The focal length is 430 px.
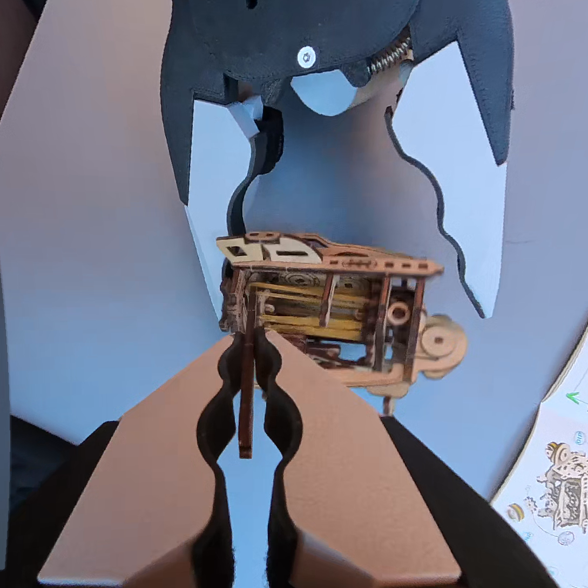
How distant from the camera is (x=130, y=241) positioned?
24.2 centimetres

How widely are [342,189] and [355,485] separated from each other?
201 millimetres

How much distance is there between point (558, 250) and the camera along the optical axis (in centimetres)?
27.0

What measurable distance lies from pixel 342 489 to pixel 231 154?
139mm

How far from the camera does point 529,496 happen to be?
0.261 m

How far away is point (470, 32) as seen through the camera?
14.9 cm

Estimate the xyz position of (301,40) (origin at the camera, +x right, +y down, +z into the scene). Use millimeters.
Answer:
(1, -76, 154)

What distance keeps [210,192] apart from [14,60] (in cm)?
20.2

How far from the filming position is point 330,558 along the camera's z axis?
0.201ft

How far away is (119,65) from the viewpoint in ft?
0.797

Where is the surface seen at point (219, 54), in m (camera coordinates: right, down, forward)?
(-0.026, -0.077, 0.161)

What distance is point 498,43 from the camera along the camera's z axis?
149 millimetres

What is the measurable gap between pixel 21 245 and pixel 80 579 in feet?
0.741

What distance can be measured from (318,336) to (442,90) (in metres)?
0.094

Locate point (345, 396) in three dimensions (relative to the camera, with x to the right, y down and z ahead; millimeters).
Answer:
(12, 25, 102)

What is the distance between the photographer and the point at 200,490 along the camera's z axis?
0.072 metres

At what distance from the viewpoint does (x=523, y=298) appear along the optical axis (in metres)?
0.268

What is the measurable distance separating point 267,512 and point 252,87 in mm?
222
